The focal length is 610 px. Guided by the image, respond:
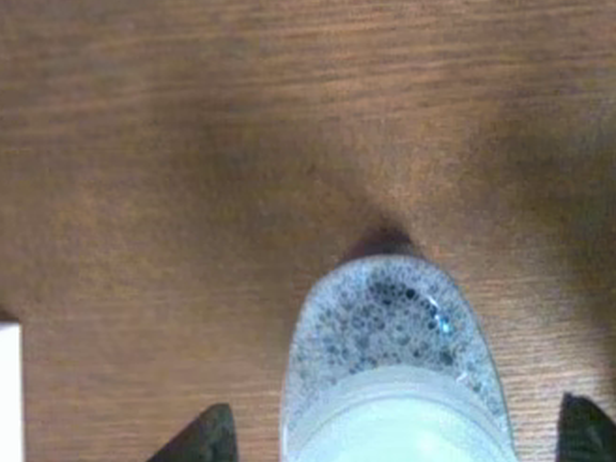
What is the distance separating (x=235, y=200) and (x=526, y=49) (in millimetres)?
120

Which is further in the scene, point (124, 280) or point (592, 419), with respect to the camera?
point (124, 280)

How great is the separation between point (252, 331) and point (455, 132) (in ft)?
0.341

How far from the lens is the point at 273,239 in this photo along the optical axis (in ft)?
0.743

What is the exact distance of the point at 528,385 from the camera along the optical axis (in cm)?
21.7

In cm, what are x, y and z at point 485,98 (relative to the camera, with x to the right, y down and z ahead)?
(6.5, -4.8, 21.6)

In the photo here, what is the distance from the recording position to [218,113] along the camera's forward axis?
0.228 metres

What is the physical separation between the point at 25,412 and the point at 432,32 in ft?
0.674

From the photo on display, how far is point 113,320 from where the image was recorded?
23.4 cm

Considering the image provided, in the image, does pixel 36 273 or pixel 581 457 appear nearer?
pixel 581 457

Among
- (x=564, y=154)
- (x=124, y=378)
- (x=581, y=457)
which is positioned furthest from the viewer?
(x=124, y=378)

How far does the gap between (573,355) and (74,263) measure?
7.36 inches

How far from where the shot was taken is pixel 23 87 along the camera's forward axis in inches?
9.28

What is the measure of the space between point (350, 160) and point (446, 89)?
0.044 meters

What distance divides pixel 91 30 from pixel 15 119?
0.141 feet

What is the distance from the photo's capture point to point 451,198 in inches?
8.61

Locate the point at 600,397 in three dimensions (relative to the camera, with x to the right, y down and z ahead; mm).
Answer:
(107, 61, 214)

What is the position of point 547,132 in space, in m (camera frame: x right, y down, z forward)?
(0.088, -0.036, 0.214)

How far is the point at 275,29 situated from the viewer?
225 millimetres

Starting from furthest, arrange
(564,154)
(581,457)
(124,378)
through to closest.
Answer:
(124,378)
(564,154)
(581,457)

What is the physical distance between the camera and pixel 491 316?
218 millimetres

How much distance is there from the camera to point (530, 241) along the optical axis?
8.49 inches

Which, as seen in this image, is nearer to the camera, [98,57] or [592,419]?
[592,419]
